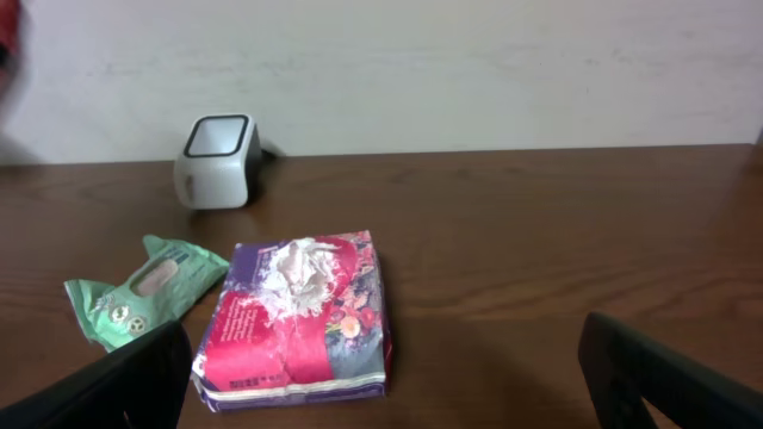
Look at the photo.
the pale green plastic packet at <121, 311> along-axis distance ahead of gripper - 15.5cm
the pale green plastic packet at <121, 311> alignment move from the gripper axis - 19.1cm left; 11.3cm down
